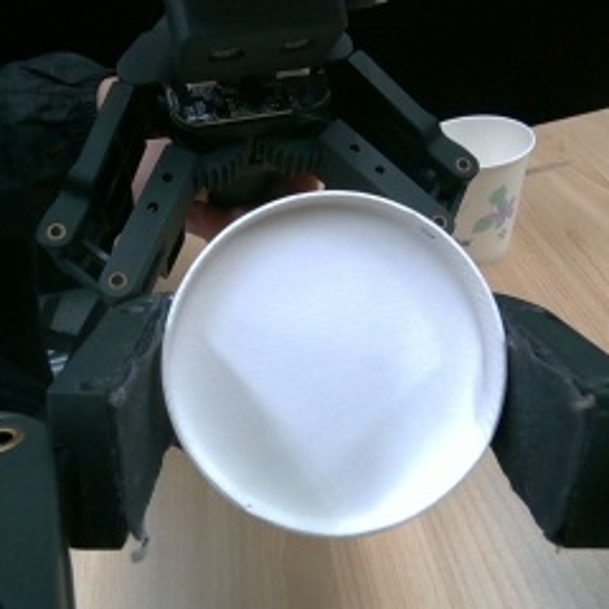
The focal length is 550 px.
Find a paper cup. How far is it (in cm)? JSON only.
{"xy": [336, 356], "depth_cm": 8.5}
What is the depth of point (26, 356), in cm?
40.1
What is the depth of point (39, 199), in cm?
29.7
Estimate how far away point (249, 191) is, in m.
0.203
